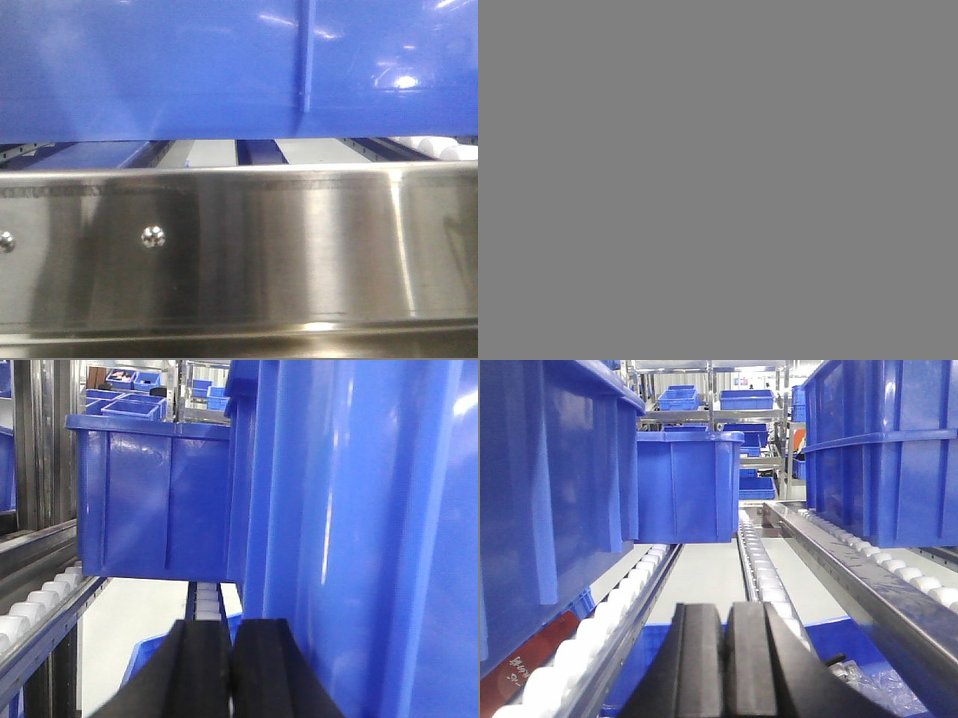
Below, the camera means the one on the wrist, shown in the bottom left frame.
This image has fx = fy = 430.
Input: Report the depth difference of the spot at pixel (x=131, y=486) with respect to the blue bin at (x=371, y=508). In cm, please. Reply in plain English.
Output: The extra depth of the spot at pixel (x=131, y=486) over the blue bin at (x=371, y=508) is 38.8 centimeters.
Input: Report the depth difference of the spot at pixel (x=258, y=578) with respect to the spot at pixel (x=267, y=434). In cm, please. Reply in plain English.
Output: The extra depth of the spot at pixel (x=258, y=578) over the spot at pixel (x=267, y=434) is 3.5 centimeters.
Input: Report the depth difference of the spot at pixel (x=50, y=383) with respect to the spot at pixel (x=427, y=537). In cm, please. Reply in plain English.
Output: The extra depth of the spot at pixel (x=50, y=383) over the spot at pixel (x=427, y=537) is 70.8 centimeters.
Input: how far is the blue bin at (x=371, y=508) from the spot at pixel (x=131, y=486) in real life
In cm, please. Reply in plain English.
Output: distance from the spot at pixel (x=131, y=486) to the blue bin at (x=371, y=508) is roughly 42.4 centimeters
